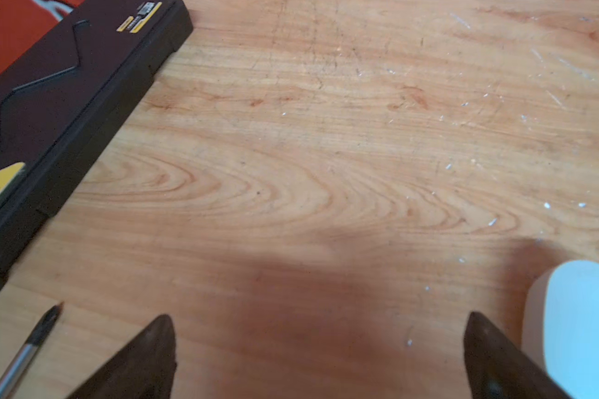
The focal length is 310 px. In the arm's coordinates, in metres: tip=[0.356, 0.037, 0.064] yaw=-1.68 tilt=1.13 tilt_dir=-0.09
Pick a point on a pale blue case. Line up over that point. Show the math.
Pale blue case: at (596, 345)
Where the gripper would land: (322, 353)
Gap right in the image ≈ 0.106 m
Gap up in the image ≈ -0.001 m
Image right, in the arm's axes = (cos(yaw), sin(yaw)) = (cos(-1.68), sin(-1.68)) = (-0.109, -0.994)
Image up, in the arm's axes = (-sin(yaw), cos(yaw)) = (0.994, -0.109)
Move = gap right × image right + gap up × image up = 0.106 × (-0.109, -0.994) + (-0.001) × (0.994, -0.109) = (-0.013, -0.105) m
New position = tip + move = (0.356, 0.037) + (-0.013, -0.105) = (0.343, -0.068) m
Distance to move = √((-0.013)² + (-0.105)²) = 0.106 m
Lined up to begin with (within 0.02 m)? 0.106 ≥ 0.02, so no
